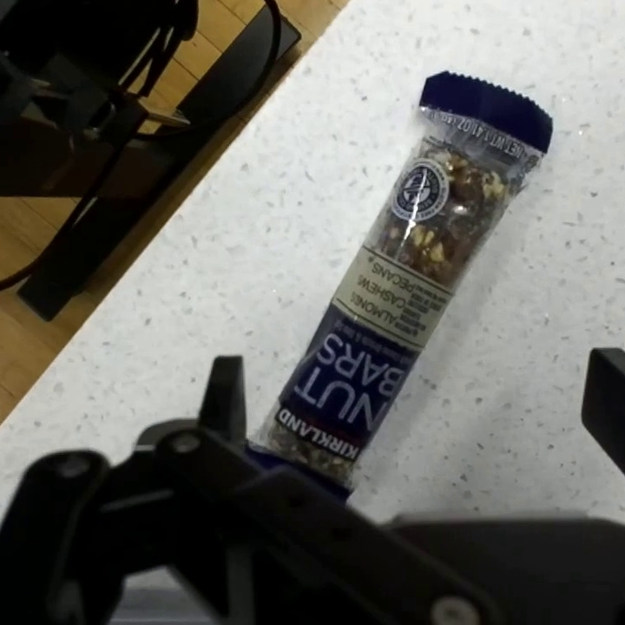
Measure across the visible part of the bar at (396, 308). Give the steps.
Physical size ≈ 14.0 cm
Edge pixels: (320, 470), (500, 87)
Size in pixels = √((500 - 320)² + (470 - 87)²) = 423 px
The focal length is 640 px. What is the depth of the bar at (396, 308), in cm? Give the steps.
Distance = focal length · physical size / size in pixels = 640 · 14.0 / 423 = 21.2 cm
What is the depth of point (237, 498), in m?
0.093
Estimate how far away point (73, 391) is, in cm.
23.8
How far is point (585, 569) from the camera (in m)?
0.087
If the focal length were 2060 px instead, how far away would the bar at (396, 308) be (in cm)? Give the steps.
Distance = focal length · physical size / size in pixels = 2060 · 14.0 / 423 = 68.2 cm
